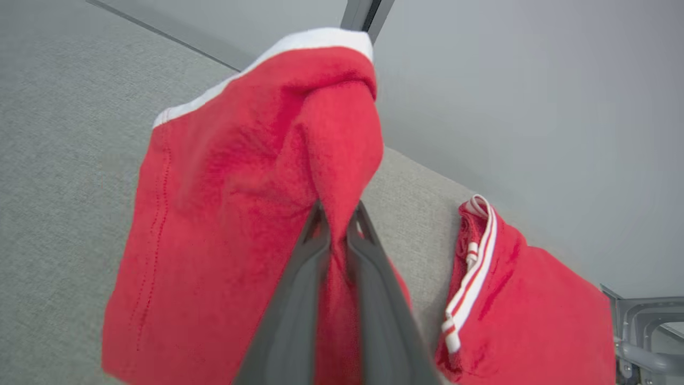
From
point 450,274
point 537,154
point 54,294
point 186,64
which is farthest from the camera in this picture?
point 537,154

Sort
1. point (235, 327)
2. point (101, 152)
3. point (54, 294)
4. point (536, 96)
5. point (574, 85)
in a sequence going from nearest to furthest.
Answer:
1. point (235, 327)
2. point (54, 294)
3. point (101, 152)
4. point (574, 85)
5. point (536, 96)

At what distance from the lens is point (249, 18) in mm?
497

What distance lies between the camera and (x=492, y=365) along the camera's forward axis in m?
0.194

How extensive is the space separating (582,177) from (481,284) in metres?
0.465

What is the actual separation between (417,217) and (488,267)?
0.077 metres

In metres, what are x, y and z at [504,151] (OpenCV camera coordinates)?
(0.337, -0.078, 0.529)

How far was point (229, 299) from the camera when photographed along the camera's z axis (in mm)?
117

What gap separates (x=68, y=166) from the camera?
18.7cm

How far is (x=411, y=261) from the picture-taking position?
0.786 feet

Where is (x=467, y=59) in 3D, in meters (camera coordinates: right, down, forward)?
(0.206, -0.209, 0.416)

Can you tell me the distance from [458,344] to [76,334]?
0.248 m

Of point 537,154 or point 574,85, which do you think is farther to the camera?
point 537,154

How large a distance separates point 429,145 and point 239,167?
1.809ft

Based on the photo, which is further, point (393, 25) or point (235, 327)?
point (393, 25)

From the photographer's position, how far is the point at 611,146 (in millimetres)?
432

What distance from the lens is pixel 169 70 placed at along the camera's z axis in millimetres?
258

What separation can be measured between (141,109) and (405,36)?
1.275 ft

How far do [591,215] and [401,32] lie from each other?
58.2 centimetres

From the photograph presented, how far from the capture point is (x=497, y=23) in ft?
1.180

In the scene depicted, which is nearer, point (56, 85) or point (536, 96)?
point (56, 85)

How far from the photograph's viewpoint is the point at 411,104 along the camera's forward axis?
526mm

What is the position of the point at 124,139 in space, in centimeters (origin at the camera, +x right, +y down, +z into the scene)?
(-17.5, -4.0, 20.9)
